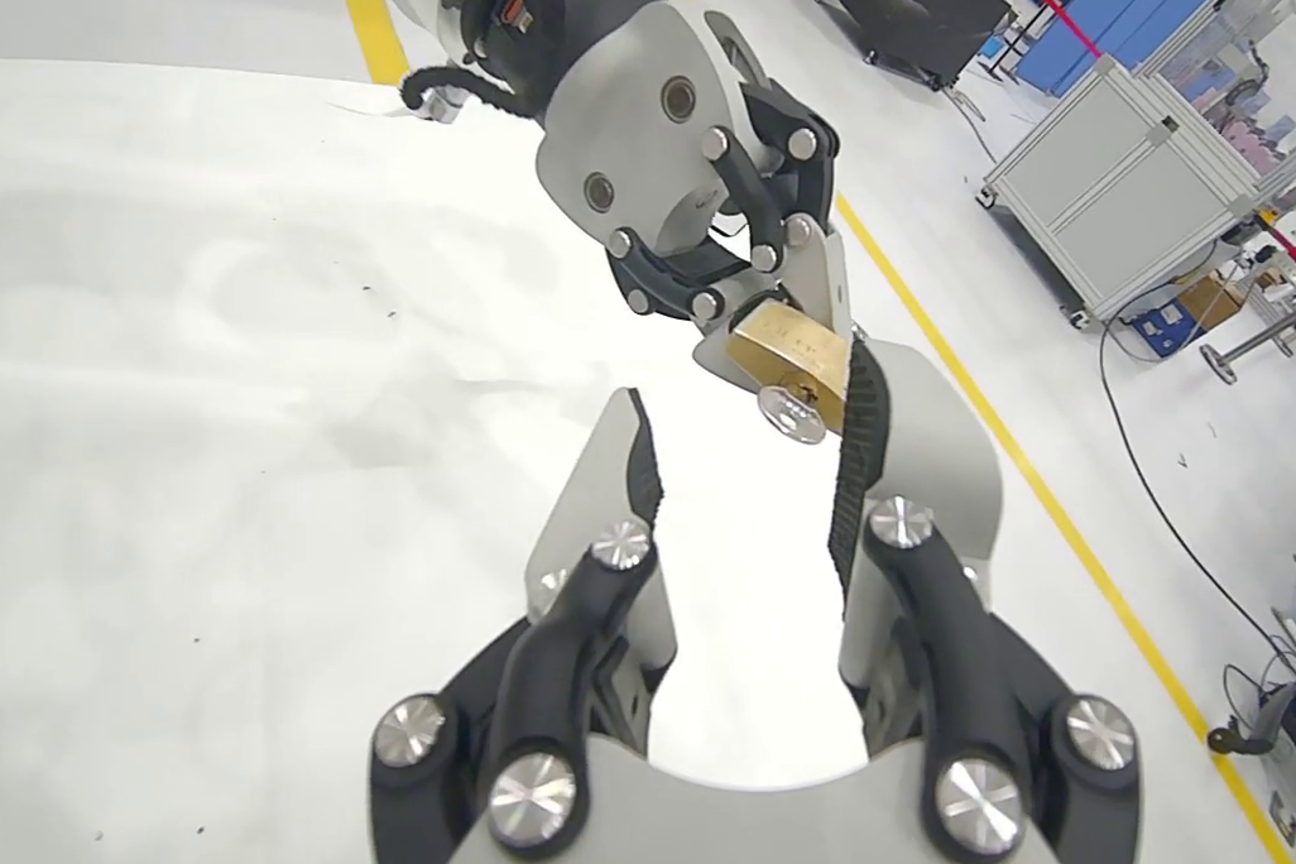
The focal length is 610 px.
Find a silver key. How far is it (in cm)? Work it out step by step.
Pixel: (793, 411)
Edge pixels: (757, 394), (823, 437)
Size in the image = sqrt((823 - 757)**2 + (437 - 394)**2) = 79 px
Physical size ~ 2.3 cm
Distance from the camera = focal length * physical size / size in the image = 610 * 2.3 / 79 = 17.8 cm
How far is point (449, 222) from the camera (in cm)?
43.3
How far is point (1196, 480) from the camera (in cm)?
252.8
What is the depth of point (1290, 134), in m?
2.21
